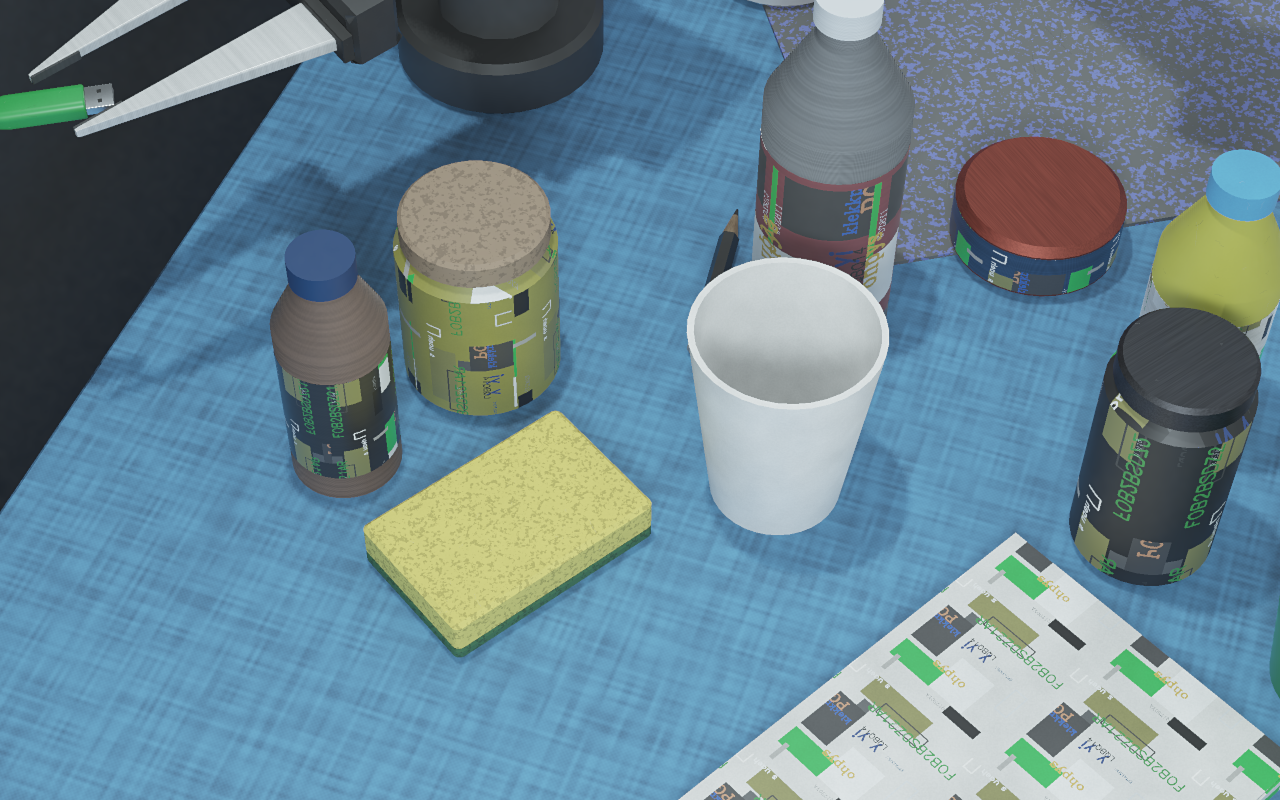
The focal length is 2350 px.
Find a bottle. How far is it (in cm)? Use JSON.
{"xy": [836, 149], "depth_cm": 103.5}
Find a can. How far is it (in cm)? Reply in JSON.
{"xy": [1037, 216], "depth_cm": 115.4}
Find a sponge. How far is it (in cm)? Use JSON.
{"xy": [507, 532], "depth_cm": 104.4}
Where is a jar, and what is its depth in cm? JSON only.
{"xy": [478, 287], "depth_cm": 104.6}
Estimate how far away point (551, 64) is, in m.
1.230
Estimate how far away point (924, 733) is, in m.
0.995
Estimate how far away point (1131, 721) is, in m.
1.000
